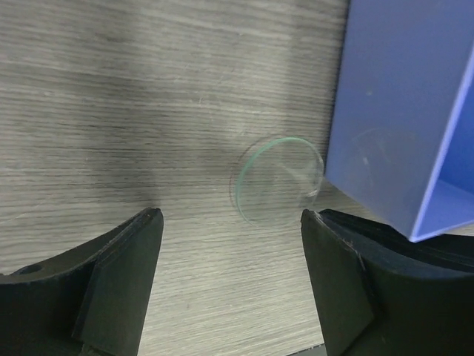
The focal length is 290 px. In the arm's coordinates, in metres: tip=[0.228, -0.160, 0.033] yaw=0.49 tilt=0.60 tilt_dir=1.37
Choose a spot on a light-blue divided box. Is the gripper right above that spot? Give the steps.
Light-blue divided box: pixel (400, 111)
Where the gripper would land: (215, 196)
Error right in the picture ≈ 0.072 m
Error up in the picture ≈ 0.052 m
Picture right, in the arm's axes = (cos(yaw), sin(yaw)) = (cos(0.49), sin(0.49)) = (0.882, 0.471)
Picture up, in the arm's axes = (-sin(yaw), cos(yaw)) = (-0.471, 0.882)
Move = error right · picture right + error up · picture up = 0.072 · (0.882, 0.471) + 0.052 · (-0.471, 0.882) = (0.039, 0.080) m
New position = tip + move = (0.228, -0.160) + (0.039, 0.080) = (0.267, -0.080) m
Length of the move = √(0.039² + 0.080²) = 0.089 m
Lined up (within 0.02 m)? 0.089 ≥ 0.02, so no
